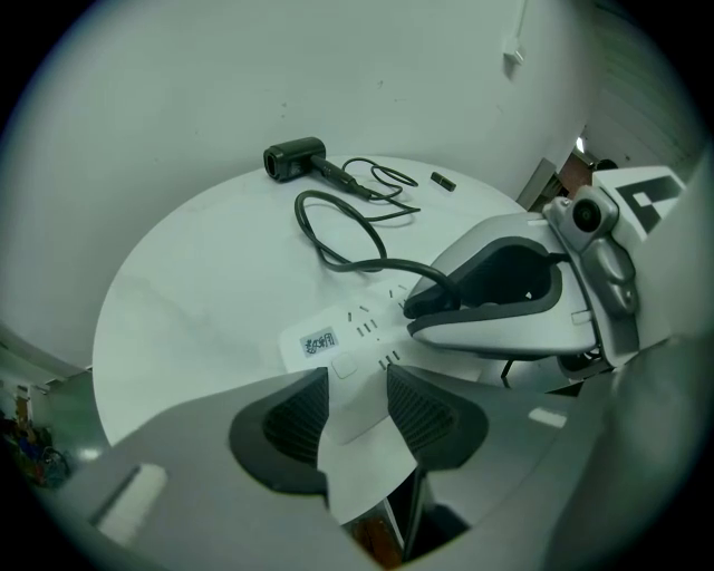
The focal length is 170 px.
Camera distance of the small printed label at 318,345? From the lens, the small printed label at 318,345 is about 11.8 cm away.
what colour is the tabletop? white
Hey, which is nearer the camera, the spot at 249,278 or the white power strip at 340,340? Looking at the spot at 249,278 and the white power strip at 340,340, what sits nearer the lens is the white power strip at 340,340.
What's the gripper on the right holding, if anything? It has a thick black cord between its jaws.
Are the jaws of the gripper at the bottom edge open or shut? open
